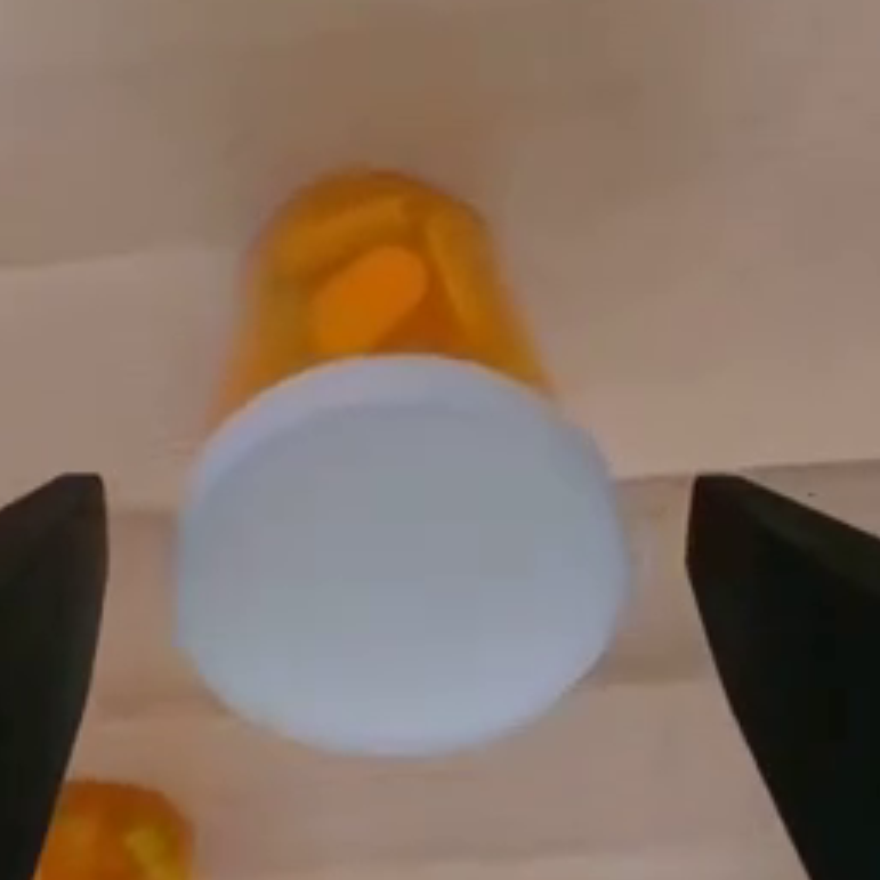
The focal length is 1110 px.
(1) How wide is the white round cap, for grasping purposes, in millimeters?
Solution: Probably around 43 millimetres.
